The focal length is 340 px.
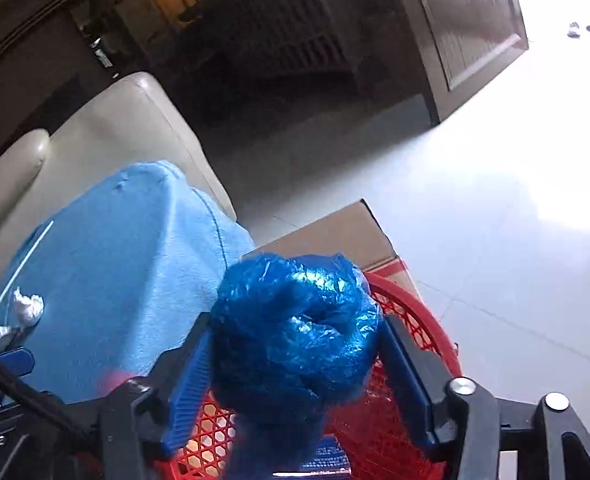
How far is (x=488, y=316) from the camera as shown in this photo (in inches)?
27.42

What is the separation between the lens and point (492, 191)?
3.020 ft

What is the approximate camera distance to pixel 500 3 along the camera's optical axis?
1131 mm

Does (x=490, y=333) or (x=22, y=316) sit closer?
(x=22, y=316)

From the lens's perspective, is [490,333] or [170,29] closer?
[490,333]

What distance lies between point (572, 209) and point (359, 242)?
0.757 meters

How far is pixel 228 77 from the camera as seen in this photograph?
248.8 centimetres

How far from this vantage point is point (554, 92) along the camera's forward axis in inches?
40.99

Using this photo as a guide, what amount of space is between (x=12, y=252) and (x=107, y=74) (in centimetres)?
404.2

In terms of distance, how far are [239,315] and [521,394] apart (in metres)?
0.719

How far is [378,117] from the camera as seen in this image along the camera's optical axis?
58.78 inches

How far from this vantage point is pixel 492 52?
1.228m

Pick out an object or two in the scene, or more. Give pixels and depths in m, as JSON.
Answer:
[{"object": "blue bag", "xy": [291, 337], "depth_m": 0.101}]

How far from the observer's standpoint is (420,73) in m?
1.130

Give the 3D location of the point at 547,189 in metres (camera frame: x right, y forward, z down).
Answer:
(0.764, 0.812, -0.145)

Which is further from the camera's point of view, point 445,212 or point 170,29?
point 170,29

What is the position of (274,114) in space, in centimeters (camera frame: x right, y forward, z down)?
(-13.1, 209.8, -81.5)

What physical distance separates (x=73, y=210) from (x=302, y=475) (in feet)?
2.520
